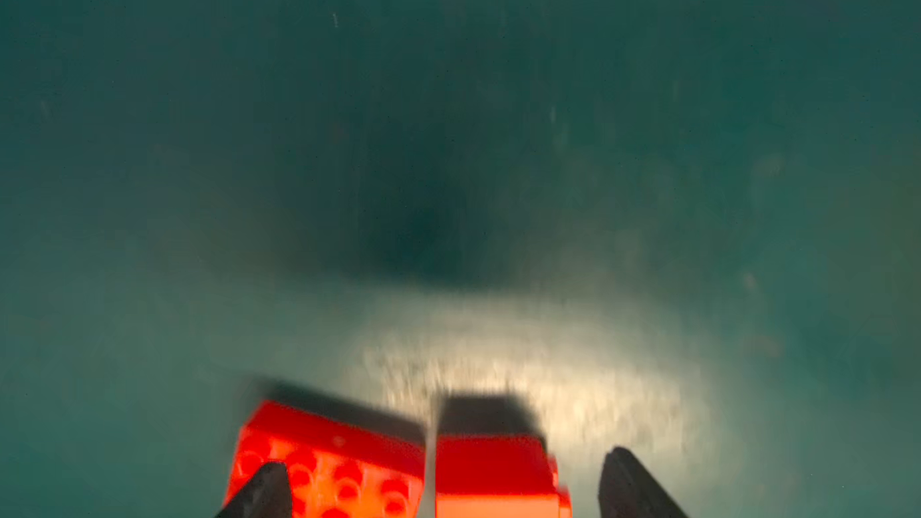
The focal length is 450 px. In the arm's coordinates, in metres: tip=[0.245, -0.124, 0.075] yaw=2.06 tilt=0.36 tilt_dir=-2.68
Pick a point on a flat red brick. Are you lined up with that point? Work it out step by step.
Flat red brick: pixel (352, 473)
Where the gripper would land: (433, 329)
Error right in the image: about -0.027 m
Error up in the image: about -0.040 m
Image right, in the arm's axes = (cos(yaw), sin(yaw)) = (cos(2.06), sin(2.06)) = (-0.470, 0.883)
Image up, in the arm's axes = (-sin(yaw), cos(yaw)) = (-0.883, -0.470)
Move = error right * image right + error up * image up = -0.027 * (-0.470, 0.883) + (-0.040) * (-0.883, -0.470) = (0.048, -0.005) m
New position = tip + move = (0.245, -0.124) + (0.048, -0.005) = (0.293, -0.129) m
Length of the move = sqrt(0.048^2 + (-0.005)^2) = 0.048 m
Lined up (within 0.02 m)? 0.048 >= 0.02, so no
